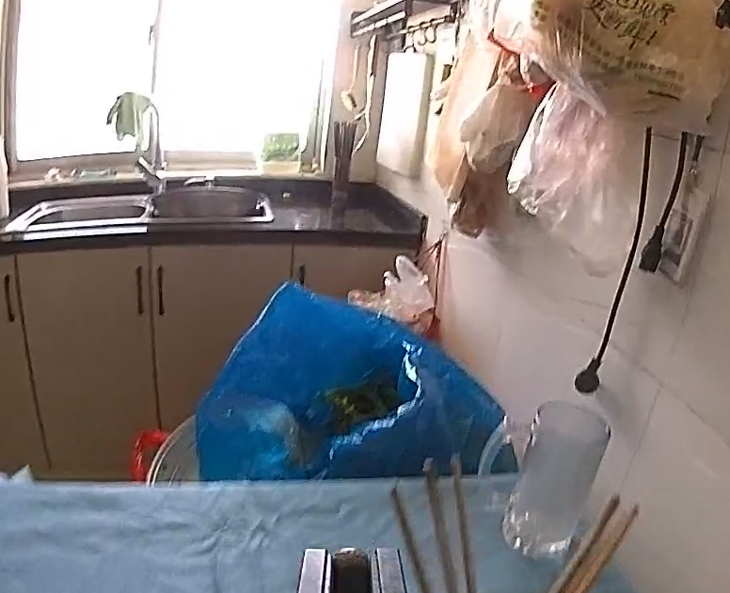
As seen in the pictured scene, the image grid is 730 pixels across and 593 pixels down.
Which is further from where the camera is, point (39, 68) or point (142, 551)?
point (39, 68)

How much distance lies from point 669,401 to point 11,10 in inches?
88.07

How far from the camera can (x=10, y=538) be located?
0.47m

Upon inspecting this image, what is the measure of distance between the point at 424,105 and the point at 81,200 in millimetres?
1111

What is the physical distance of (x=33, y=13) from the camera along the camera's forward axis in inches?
65.48

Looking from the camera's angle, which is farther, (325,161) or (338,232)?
(325,161)

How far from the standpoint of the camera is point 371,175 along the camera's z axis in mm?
1976

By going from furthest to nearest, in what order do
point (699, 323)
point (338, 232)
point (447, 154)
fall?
point (338, 232) > point (447, 154) > point (699, 323)

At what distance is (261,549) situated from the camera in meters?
0.52

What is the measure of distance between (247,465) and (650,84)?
71.5 cm

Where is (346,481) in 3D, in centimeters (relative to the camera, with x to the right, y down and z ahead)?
(-2.1, 21.3, 64.5)

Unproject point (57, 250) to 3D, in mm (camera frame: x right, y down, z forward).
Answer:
(-788, -150, 1352)

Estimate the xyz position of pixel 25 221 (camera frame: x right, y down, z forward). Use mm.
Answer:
(-976, -263, 1478)

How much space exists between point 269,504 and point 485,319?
0.71 m

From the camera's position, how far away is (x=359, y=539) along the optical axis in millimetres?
555

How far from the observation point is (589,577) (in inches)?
12.77

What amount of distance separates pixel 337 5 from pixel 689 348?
168.3 centimetres

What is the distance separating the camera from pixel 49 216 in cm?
154.0

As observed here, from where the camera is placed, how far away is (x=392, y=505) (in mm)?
612

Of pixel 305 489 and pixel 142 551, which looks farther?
pixel 305 489

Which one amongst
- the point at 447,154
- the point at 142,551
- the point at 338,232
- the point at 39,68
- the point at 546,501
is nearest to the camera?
the point at 142,551

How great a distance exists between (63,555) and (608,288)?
768mm

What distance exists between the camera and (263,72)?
1938 mm
